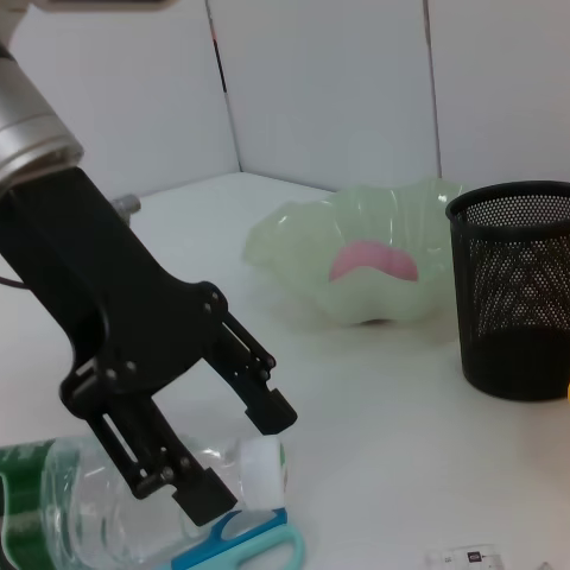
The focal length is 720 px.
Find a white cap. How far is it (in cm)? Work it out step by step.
Location: (264, 468)
Edge pixels: (259, 436), (265, 508)
Size in the image = sqrt((265 - 259)^2 + (508 - 436)^2) = 72 px
Actual size ≈ 3.1 cm
Depth = focal length * actual size / size in the image = 720 * 3.1 / 72 = 31.0 cm
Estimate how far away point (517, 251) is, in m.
0.365
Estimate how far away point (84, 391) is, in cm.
25.7
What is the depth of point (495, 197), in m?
0.430
